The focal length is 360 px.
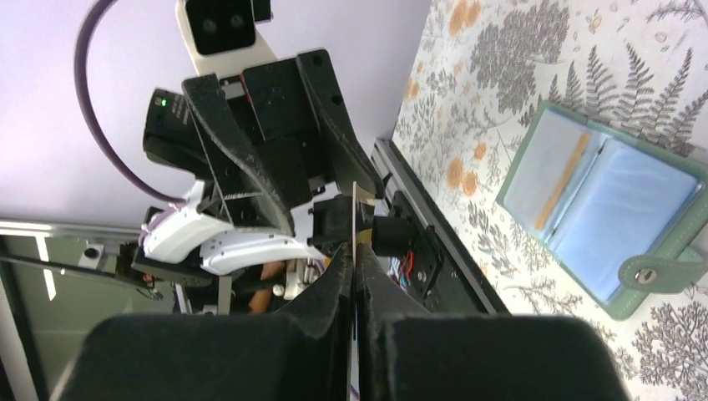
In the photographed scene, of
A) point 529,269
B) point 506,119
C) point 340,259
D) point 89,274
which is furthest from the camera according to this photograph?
point 89,274

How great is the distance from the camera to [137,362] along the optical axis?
0.031 metres

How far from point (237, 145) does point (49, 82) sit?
656 millimetres

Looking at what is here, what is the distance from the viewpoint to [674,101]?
0.216 metres

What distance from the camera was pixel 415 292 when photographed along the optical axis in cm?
51.4

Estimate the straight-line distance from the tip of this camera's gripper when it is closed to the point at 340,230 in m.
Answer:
0.322

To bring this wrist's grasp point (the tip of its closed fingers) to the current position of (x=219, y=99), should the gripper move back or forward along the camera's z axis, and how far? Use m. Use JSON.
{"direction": "forward", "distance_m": 0.071}

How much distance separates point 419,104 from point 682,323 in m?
0.456

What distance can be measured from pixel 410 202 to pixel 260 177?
1.326ft

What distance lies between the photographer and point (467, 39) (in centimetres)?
46.1

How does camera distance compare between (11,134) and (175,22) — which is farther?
(11,134)

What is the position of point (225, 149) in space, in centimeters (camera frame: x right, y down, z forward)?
(-7.6, -3.2, 20.8)

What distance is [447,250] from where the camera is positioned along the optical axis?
453mm

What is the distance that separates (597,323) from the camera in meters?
0.248

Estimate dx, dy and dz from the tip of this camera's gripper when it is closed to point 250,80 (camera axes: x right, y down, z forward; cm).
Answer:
(-7.1, -10.2, 9.3)

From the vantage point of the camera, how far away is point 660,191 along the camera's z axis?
0.209m

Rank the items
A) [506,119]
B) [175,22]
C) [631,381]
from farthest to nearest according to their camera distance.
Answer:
[175,22], [506,119], [631,381]

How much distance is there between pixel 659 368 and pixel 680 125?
0.143 m

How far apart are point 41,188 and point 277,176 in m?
0.754

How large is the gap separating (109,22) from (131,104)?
0.138 meters

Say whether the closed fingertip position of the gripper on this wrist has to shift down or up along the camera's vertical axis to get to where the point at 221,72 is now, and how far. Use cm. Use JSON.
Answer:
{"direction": "up", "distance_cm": 10.9}

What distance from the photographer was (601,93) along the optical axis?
0.866ft

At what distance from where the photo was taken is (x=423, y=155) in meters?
0.550

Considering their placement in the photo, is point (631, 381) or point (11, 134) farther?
point (11, 134)

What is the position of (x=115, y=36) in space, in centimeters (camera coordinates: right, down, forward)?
(-41.2, -28.6, 60.8)

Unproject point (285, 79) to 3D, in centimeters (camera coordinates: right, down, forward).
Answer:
(-5.0, -8.7, 25.0)
